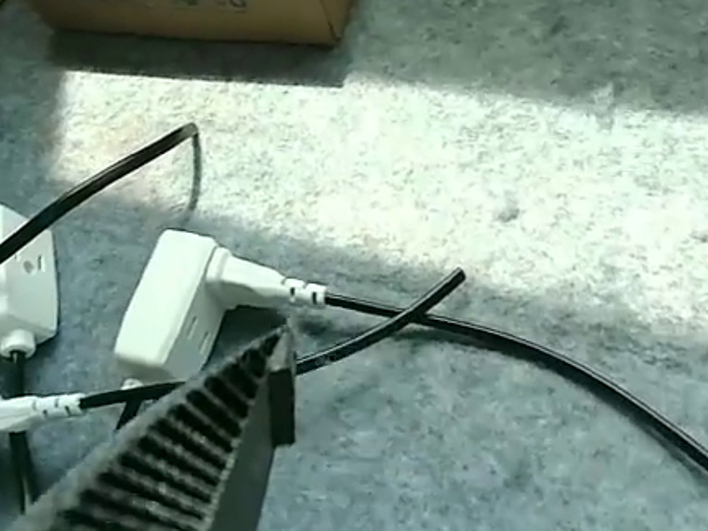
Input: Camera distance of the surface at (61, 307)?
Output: 10.8 inches
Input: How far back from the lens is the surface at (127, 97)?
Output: 12.6 inches
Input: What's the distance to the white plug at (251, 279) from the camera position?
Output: 9.4 inches
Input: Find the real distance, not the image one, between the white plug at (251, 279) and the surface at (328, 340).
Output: 1.3 inches
